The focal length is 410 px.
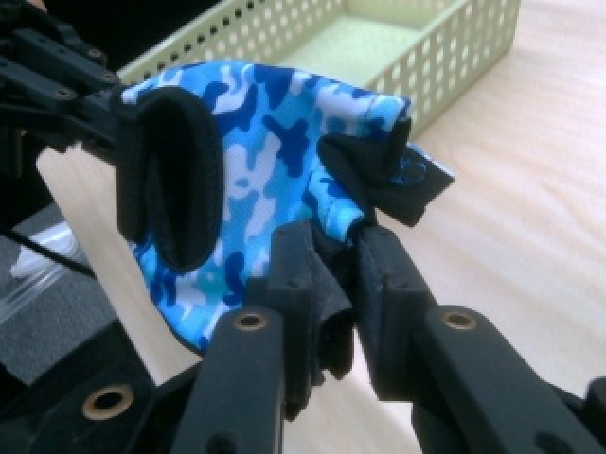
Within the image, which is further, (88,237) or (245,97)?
(88,237)

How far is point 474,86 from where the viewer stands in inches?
13.04

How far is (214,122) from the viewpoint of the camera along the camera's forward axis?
0.107 m

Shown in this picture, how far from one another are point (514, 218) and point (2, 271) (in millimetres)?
1536

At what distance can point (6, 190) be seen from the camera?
3.996 ft

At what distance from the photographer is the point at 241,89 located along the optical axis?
0.105 metres

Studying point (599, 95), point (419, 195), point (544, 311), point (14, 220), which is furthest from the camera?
point (14, 220)

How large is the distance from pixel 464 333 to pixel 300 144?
5.9 centimetres

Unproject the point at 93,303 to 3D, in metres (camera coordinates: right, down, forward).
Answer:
(-0.586, 0.214, 1.125)

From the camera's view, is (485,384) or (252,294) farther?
(252,294)

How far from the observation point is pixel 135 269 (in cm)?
31.3

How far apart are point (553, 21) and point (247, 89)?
14.24 inches

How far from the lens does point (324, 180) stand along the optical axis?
96mm

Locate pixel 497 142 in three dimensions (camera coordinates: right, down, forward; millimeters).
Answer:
(135, -59, 290)

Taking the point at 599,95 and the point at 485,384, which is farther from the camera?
the point at 599,95

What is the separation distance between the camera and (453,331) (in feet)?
0.202

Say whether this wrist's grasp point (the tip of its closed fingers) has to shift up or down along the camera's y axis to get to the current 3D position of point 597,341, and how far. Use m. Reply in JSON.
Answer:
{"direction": "down", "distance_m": 0.047}

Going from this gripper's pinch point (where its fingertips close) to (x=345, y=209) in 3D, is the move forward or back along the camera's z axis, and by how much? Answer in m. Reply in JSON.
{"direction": "back", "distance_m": 0.025}

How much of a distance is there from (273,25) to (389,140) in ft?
1.196

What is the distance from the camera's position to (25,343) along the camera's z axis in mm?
1103

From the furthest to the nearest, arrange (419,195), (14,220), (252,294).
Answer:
1. (14,220)
2. (419,195)
3. (252,294)

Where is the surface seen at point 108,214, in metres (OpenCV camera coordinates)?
(-0.174, -0.011, 0.361)

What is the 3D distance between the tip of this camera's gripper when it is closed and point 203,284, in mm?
42

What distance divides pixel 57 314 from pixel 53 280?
0.445 ft

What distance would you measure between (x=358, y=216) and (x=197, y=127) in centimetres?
5.0

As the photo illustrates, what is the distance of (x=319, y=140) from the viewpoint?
0.099m

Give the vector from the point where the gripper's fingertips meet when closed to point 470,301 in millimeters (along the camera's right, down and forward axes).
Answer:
(87, 33, 117)
